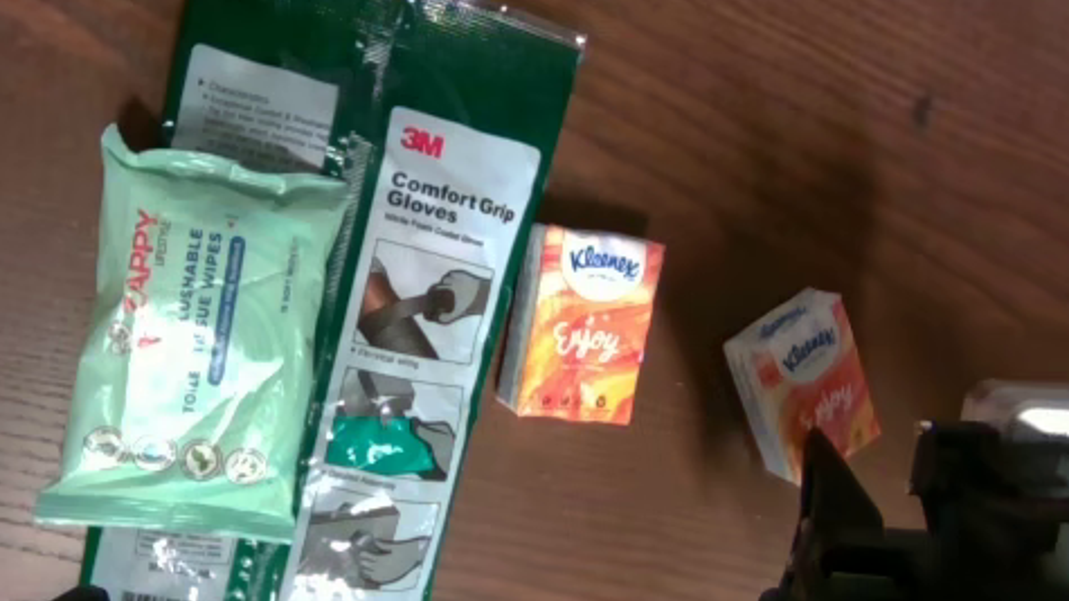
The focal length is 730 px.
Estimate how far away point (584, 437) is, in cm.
32.3
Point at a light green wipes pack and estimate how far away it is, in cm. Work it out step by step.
Pixel: (217, 232)
Edge pixels: (164, 528), (228, 160)
Span in pixels = sqrt((228 - 164)**2 + (528 - 160)**2) = 374 px
True span ~ 12.5 cm
Distance from the camera = focal length * true span / span in pixels = 730 * 12.5 / 374 = 24.4 cm
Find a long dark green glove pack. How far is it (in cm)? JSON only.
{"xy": [361, 77], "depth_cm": 25.0}
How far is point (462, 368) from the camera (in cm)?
28.2
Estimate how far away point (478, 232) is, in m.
0.270
